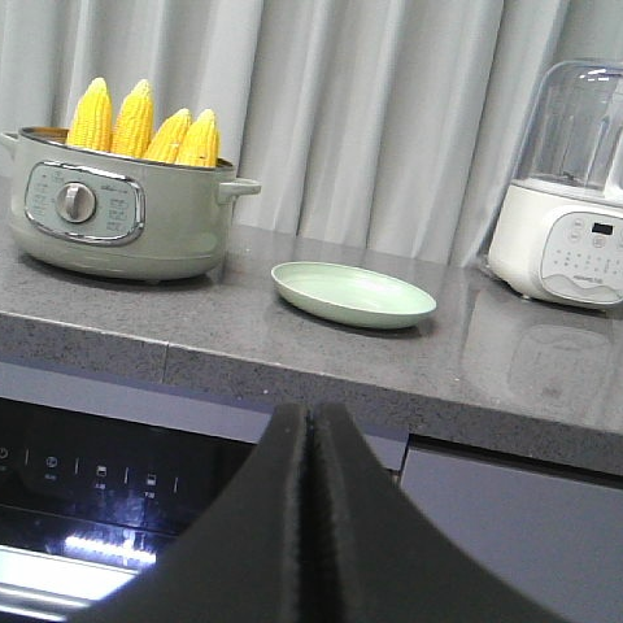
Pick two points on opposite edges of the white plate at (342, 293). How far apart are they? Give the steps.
Actual size ≈ 19.3 cm
Edges: (271, 276), (428, 315)
Size in pixels = √((428 − 271)² + (315 − 276)²) = 162 px
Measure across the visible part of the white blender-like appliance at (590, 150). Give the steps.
Actual size ≈ 35.8 cm
Edges: (555, 301), (611, 62)
Size in pixels = √((611 − 555)² + (301 − 62)²) = 245 px
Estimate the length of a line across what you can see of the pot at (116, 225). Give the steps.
Actual size ≈ 12.5 cm
Edges: (107, 276), (130, 157)
Size in pixels = √((130 − 107)² + (276 − 157)²) = 121 px
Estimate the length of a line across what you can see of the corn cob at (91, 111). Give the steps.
Actual size ≈ 4.3 cm
Edges: (75, 109), (111, 115)
Size in pixels = √((111 − 75)² + (115 − 109)²) = 36 px
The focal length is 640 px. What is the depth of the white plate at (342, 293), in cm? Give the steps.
Distance from the camera = focal length × actual size ÷ size in pixels = 640 × 19.3 ÷ 162 = 76.2 cm
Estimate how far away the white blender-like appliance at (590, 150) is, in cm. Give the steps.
Distance from the camera = focal length × actual size ÷ size in pixels = 640 × 35.8 ÷ 245 = 93.5 cm
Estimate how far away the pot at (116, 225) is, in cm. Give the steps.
Distance from the camera = focal length × actual size ÷ size in pixels = 640 × 12.5 ÷ 121 = 66.1 cm
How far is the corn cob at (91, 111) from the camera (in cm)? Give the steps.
Distance from the camera = focal length × actual size ÷ size in pixels = 640 × 4.3 ÷ 36 = 76.4 cm
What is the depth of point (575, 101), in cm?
101.8
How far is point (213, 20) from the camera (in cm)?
109.5
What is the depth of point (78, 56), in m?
1.099
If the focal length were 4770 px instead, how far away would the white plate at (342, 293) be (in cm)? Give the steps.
Distance from the camera = focal length × actual size ÷ size in pixels = 4770 × 19.3 ÷ 162 = 568.3 cm
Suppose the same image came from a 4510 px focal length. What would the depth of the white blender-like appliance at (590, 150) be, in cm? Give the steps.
Distance from the camera = focal length × actual size ÷ size in pixels = 4510 × 35.8 ÷ 245 = 659.0 cm
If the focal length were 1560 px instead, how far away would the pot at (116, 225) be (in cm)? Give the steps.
Distance from the camera = focal length × actual size ÷ size in pixels = 1560 × 12.5 ÷ 121 = 161.2 cm
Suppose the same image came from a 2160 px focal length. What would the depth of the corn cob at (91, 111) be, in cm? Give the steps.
Distance from the camera = focal length × actual size ÷ size in pixels = 2160 × 4.3 ÷ 36 = 258.0 cm
